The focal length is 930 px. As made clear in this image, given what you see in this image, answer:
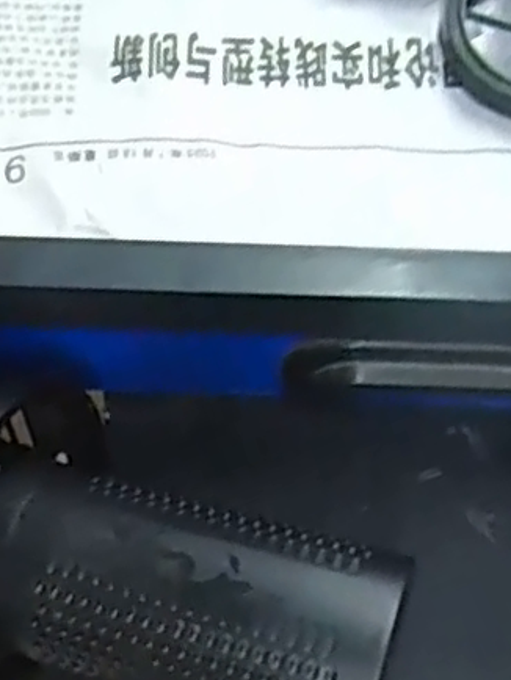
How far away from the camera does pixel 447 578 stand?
0.879ft

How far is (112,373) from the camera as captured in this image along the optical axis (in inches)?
11.06

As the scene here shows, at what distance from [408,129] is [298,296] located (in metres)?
0.070

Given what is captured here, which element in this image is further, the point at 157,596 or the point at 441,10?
the point at 441,10

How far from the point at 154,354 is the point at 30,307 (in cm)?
4.4

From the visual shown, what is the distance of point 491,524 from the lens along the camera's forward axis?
27.7cm

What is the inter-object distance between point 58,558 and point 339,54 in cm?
16.0

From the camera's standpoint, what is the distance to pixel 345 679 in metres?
0.202

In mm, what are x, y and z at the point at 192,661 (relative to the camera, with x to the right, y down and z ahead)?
(-15, 76, 210)

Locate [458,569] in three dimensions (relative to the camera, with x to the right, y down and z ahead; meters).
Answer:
(0.060, 0.068, 0.269)

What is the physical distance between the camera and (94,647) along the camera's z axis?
0.716 ft

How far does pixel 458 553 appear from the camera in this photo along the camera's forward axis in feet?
0.893

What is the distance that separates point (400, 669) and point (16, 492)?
117 mm

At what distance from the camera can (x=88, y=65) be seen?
0.275 meters

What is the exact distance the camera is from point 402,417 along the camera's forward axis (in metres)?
0.289

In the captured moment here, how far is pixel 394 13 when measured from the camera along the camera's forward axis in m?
0.281

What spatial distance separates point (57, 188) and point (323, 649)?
0.138 m

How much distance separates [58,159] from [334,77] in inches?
3.16

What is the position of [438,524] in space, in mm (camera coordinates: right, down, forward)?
(55, 56, 276)

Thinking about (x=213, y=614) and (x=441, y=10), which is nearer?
(x=213, y=614)
